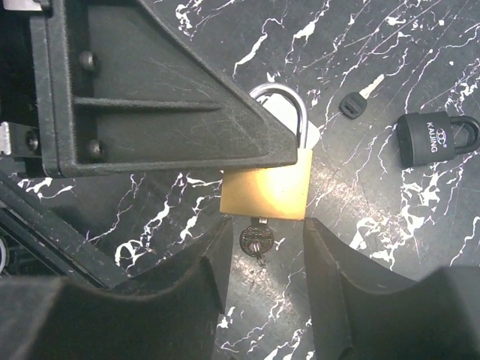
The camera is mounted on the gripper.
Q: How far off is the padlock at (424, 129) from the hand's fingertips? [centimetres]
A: 26.2 cm
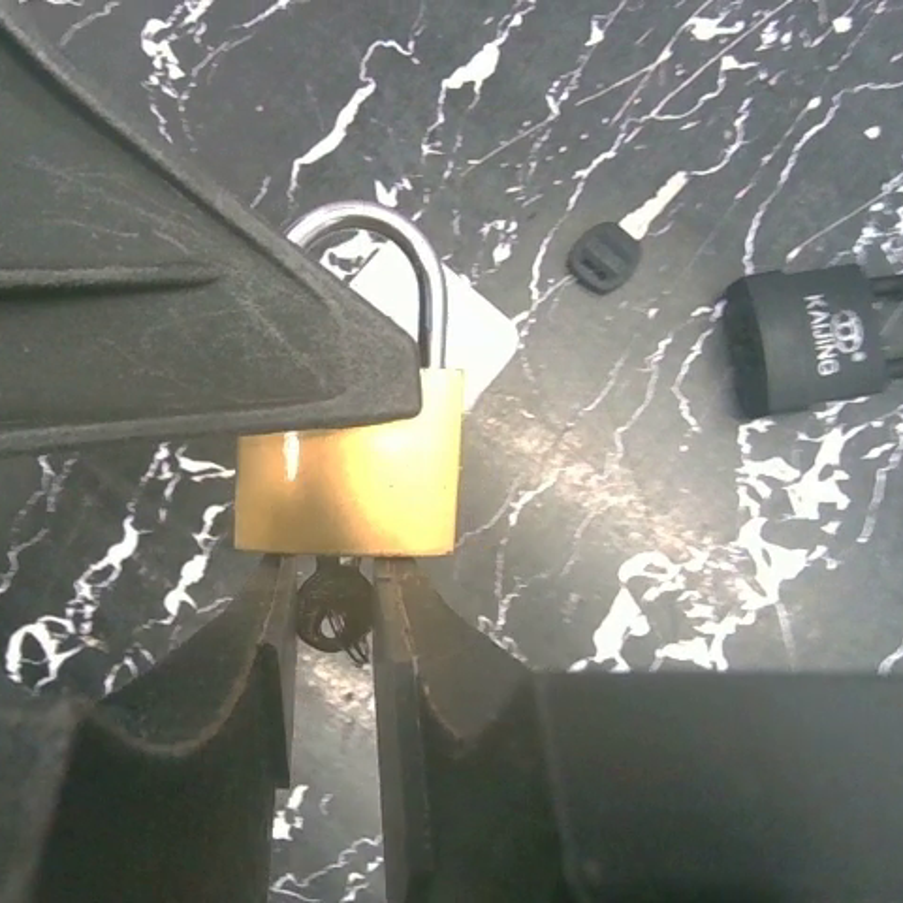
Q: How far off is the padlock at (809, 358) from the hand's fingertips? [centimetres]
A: 25.4 cm
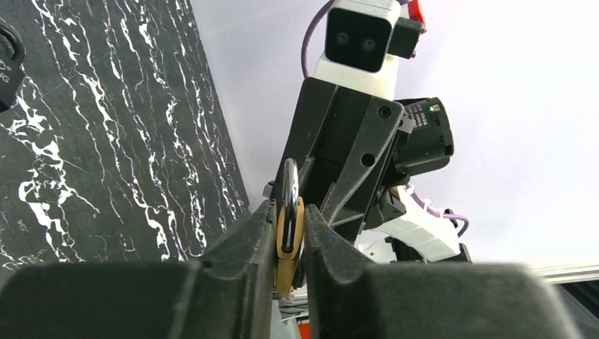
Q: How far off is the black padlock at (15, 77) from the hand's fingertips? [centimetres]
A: 31.5 cm
